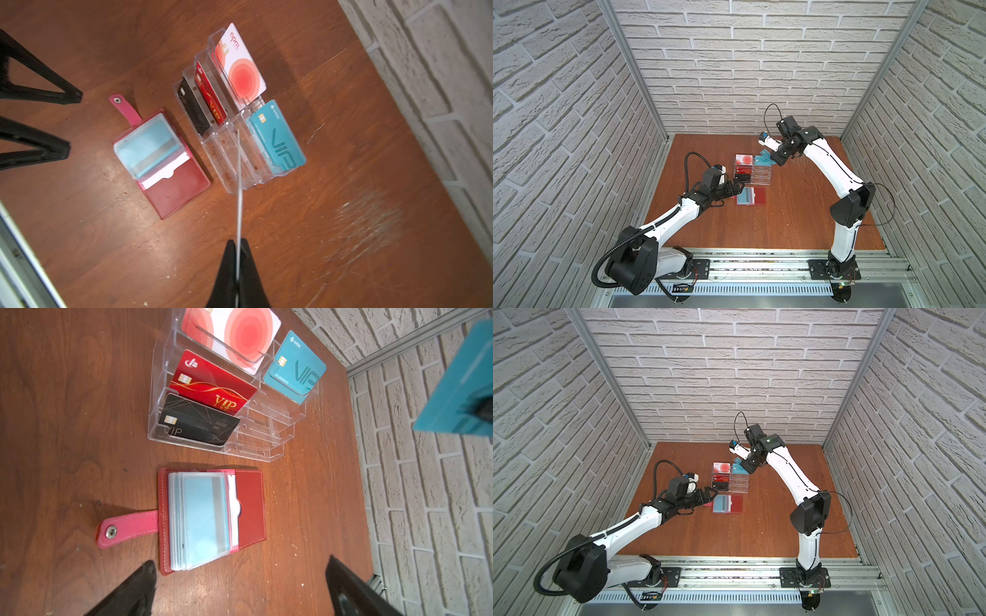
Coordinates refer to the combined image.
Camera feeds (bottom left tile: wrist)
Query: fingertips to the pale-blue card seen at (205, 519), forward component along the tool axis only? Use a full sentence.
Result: Along where the gripper points, the separation between its tips and the pale-blue card seen at (205, 519) is 92 millimeters.
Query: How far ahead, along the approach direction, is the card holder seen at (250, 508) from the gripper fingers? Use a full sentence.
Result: Measured along the approach axis, the fingertips are short of the card holder seen at (250, 508) by 143 millimeters.
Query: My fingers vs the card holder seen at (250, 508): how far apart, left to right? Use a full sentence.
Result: The lateral move that lines the hand up with the card holder seen at (250, 508) is 16 millimeters to the right.
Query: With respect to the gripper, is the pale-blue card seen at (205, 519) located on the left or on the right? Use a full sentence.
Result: To reach the pale-blue card seen at (205, 519), the hand has to go left.
